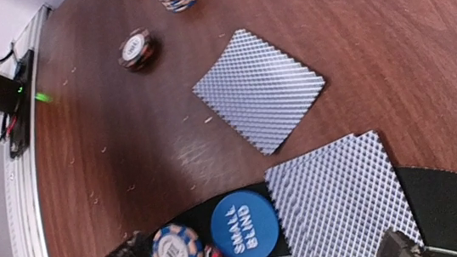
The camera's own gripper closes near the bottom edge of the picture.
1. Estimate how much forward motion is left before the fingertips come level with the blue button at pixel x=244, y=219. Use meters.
0.067 m
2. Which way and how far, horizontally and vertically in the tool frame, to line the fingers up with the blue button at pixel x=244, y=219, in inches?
left by 0.5 in, then down by 2.2 in
